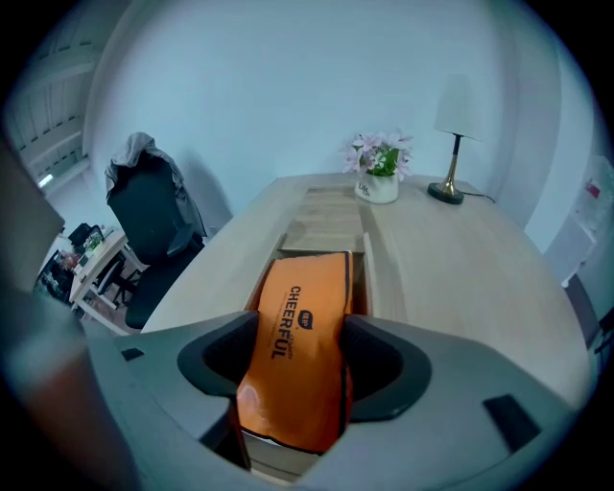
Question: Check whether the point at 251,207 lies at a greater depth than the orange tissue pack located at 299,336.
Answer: Yep.

